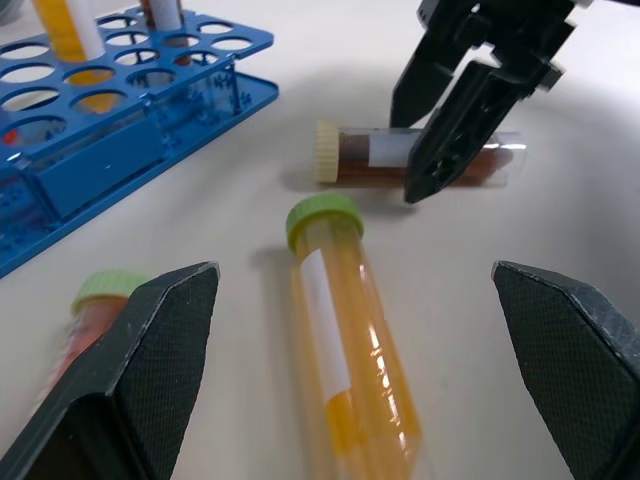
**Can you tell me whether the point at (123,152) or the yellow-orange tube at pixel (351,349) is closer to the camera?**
The yellow-orange tube at pixel (351,349)

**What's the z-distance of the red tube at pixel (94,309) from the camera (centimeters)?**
13.5 cm

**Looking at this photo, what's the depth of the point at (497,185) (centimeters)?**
22.5 cm

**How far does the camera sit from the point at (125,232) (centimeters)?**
20.3 cm

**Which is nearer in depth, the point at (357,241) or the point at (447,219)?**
The point at (357,241)

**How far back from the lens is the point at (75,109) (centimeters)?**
20.3 cm

